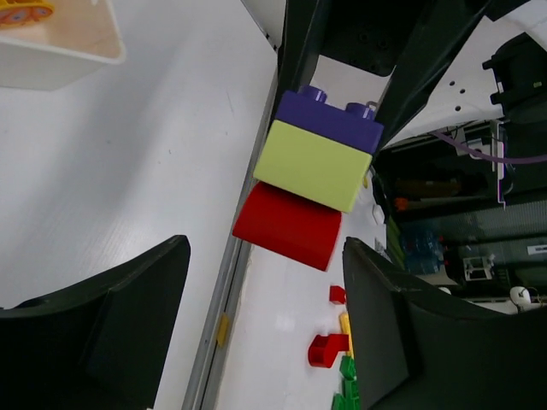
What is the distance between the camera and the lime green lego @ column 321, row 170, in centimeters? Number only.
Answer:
11.3
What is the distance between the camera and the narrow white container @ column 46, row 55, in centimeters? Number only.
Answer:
22.5
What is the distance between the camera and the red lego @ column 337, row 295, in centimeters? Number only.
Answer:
68.0
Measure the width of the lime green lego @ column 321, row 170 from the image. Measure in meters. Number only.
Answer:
0.021
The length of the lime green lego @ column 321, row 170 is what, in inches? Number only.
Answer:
1.4
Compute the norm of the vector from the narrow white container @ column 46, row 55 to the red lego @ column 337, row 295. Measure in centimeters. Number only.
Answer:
60.5
